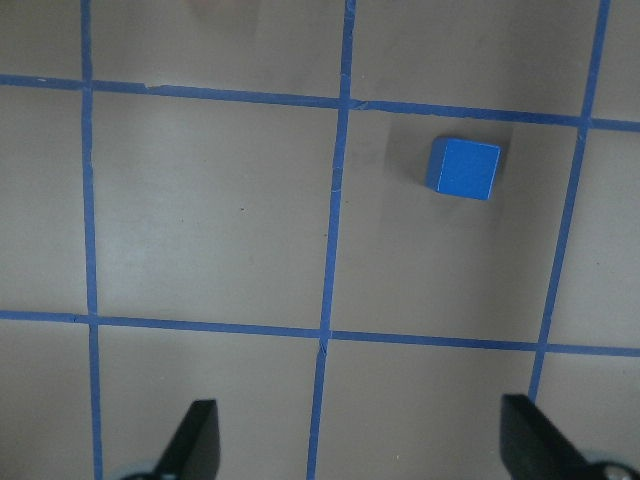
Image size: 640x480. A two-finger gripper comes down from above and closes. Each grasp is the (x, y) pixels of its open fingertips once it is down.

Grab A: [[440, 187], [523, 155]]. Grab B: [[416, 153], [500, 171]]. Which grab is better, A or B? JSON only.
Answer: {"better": "B", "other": "finger_hits_object"}

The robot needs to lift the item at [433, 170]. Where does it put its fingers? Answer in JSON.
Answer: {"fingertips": [[428, 202], [485, 129]]}

